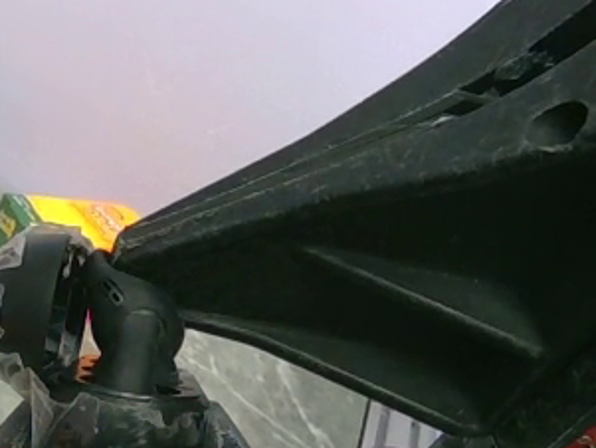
Q1. How long would a straight line from pixel (541, 179) to pixel (410, 264) be (mm)? Digits only.
A1. 25

Q2. Distance between pixel (319, 308) and pixel (397, 246) please
(Unit: mm) Digits only.
A2. 19

Q3. How much distance separates the camera from pixel (442, 230) (mm)? Digits only.
A3. 139

Q4. Distance of pixel (410, 264) from the lens (mm)? Digits only.
A4. 143

Q5. is the camera less than 99 mm away from pixel (553, 274)
Yes or no?
A5. No.

Q6. Give me the depth of pixel (319, 308). (Unit: mm) Digits only.
A6. 148

Q7. Give the depth of pixel (541, 179) relative to the camera. (Unit: mm) Digits only.
A7. 133

